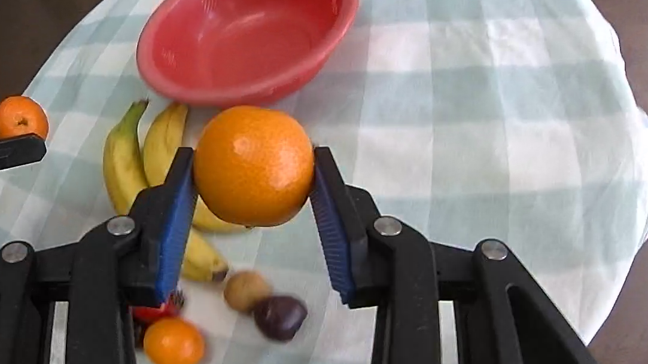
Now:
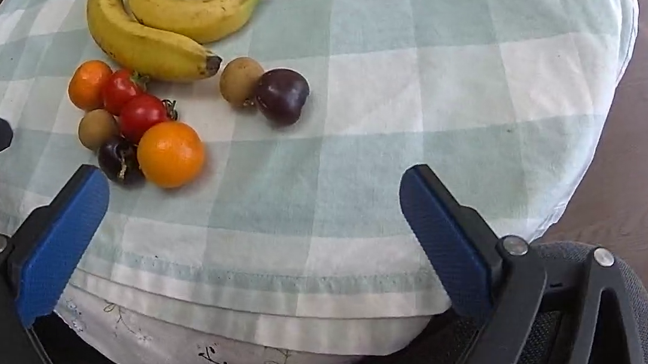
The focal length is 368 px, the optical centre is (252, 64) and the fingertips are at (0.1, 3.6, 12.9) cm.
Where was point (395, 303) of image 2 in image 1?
out of view
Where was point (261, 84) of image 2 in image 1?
[261, 306]
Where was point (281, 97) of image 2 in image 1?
[277, 325]
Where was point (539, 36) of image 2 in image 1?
[549, 271]
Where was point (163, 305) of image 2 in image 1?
out of view
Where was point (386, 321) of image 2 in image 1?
out of view
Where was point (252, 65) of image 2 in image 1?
[255, 283]
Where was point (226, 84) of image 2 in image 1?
[229, 297]
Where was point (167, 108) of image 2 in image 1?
[174, 300]
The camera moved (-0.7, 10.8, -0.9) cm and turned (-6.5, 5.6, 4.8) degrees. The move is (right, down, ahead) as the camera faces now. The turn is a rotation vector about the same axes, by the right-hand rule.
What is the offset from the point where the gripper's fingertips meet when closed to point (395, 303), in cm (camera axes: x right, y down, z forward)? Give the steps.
Match in image 1: out of view, so can't triangulate
Depth by eye ≈ 12.1 cm
Right of the camera ≈ 6.0 cm
Down from the camera ≈ 10.0 cm
From the fingertips = (right, down, depth) − fingertips = (6.0, 10.0, 12.1) − (0.1, 3.6, 12.9) = (5.9, 6.4, -0.8) cm
If I closed now, would that point be between the fingertips? no
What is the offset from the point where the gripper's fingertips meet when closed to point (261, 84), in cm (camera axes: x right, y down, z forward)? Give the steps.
Match in image 1: (261, 306)
Lens distortion: too large to triangulate
Depth by eye ≈ 19.7 cm
Right of the camera = (x − centre x) × depth / focal length = (261 − 252) × 19.7 / 368 = 0.5 cm
Down from the camera = (y − centre y) × depth / focal length = (84 − 64) × 19.7 / 368 = 1.1 cm
From the fingertips = (right, down, depth) − fingertips = (0.5, 1.1, 19.7) − (0.1, 3.6, 12.9) = (0.4, -2.5, 6.8) cm
If I closed now, would that point be between the fingertips? no
